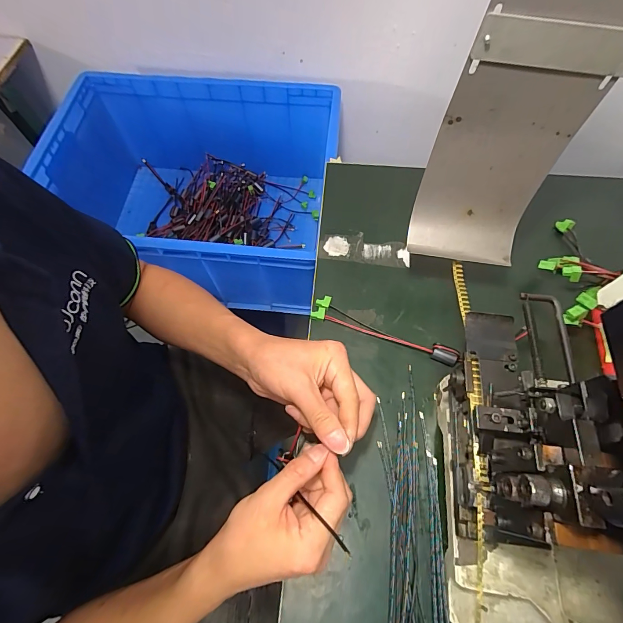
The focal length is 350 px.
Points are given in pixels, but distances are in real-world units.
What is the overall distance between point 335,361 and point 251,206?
610mm

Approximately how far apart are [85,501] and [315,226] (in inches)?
26.17

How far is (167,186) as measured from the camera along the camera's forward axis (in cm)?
85.9

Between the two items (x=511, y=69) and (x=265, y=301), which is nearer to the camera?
(x=511, y=69)

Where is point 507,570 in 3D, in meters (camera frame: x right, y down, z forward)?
(0.173, 0.229, 0.310)

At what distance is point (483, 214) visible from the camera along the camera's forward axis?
39.3 centimetres

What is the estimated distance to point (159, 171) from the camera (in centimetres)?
89.5

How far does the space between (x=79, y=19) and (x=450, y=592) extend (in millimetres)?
1083

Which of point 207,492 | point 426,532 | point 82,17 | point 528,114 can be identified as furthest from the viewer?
point 82,17

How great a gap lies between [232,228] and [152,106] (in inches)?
11.86

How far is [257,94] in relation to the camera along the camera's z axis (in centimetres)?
71.0

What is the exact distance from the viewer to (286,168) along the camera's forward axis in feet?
2.845

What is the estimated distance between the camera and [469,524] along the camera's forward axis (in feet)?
1.021

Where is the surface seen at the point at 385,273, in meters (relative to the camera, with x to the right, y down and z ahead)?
(0.102, -0.053, 0.482)

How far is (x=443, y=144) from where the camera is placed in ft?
1.131

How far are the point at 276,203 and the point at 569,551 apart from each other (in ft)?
2.606

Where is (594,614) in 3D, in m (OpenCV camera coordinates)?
(0.239, 0.255, 0.296)

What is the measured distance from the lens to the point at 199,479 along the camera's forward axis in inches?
18.64

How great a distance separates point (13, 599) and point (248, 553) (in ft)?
0.542

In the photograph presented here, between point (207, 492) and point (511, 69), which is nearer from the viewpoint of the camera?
point (511, 69)

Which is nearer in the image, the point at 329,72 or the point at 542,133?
the point at 542,133

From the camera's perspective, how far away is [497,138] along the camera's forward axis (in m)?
0.332

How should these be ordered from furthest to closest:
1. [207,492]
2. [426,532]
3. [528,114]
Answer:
[207,492]
[426,532]
[528,114]
